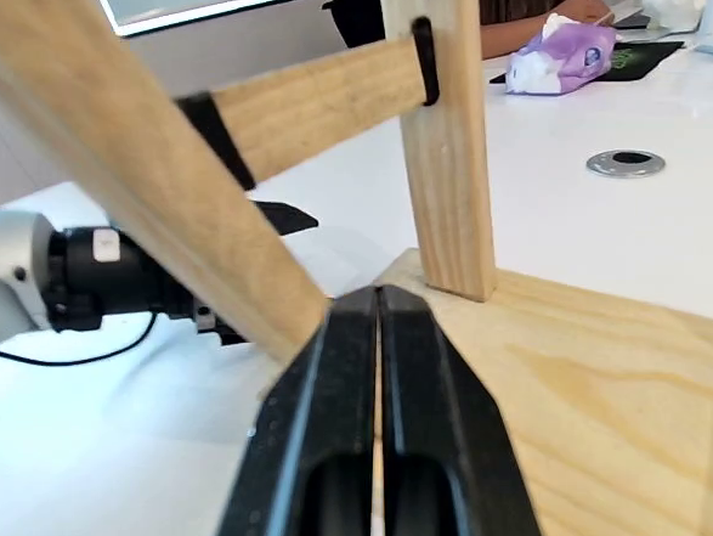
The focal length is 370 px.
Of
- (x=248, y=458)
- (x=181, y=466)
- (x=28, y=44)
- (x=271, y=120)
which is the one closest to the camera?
(x=248, y=458)

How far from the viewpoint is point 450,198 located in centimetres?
20.2

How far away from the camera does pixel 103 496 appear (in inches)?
7.08

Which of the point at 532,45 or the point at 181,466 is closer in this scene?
the point at 181,466

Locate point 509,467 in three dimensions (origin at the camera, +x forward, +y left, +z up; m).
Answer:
(0.055, -0.023, -0.030)

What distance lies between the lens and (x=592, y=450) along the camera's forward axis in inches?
5.58

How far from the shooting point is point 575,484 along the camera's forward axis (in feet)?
0.439

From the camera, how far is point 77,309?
19.2 cm

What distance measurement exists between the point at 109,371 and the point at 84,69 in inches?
8.75

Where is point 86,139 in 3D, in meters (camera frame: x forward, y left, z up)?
(0.095, 0.067, 0.032)

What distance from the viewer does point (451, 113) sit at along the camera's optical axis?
17.9 cm

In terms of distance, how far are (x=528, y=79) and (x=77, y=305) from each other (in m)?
0.620

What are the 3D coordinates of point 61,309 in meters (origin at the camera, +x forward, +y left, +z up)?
(0.191, 0.150, -0.021)

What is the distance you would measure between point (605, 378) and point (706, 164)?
0.255 m

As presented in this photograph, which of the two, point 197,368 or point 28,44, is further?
point 197,368

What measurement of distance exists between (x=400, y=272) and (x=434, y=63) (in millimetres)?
135

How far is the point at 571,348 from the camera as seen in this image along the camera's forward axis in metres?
0.181

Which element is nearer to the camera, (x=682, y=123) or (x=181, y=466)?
(x=181, y=466)

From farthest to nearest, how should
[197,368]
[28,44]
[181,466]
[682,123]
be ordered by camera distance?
[682,123] → [197,368] → [181,466] → [28,44]

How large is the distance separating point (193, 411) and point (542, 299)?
210 millimetres

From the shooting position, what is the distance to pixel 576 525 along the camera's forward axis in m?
0.123

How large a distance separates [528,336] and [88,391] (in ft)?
0.898

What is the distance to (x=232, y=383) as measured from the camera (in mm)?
219
